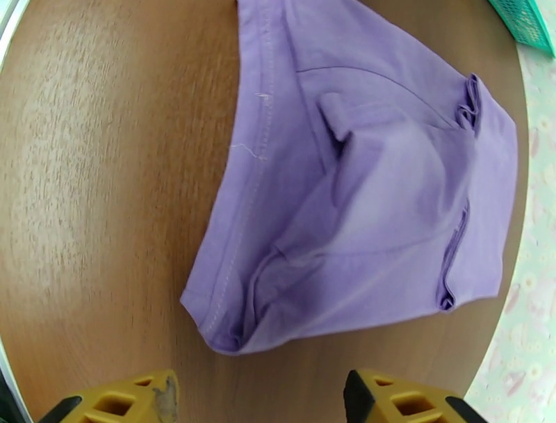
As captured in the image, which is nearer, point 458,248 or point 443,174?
point 443,174

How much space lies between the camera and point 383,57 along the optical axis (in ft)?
0.555

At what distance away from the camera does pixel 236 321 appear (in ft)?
0.543

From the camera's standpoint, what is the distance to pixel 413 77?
0.605 feet

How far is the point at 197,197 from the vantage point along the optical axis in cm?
14.5

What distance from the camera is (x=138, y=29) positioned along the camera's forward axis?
10.9 cm

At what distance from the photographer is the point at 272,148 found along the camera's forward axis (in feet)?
0.504

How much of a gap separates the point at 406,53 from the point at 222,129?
163 mm

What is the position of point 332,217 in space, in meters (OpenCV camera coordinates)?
(0.037, -0.007, 0.170)

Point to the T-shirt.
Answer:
(375,209)

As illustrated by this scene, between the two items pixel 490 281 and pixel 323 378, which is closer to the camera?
pixel 323 378

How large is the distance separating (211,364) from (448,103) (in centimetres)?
28.8

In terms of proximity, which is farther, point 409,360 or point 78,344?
point 409,360

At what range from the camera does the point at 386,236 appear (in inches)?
7.73

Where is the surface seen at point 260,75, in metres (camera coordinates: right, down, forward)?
(-0.005, -0.083, 0.141)

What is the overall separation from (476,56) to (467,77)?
5.5cm

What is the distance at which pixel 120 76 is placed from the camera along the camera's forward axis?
0.113 metres

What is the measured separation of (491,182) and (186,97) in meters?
0.329
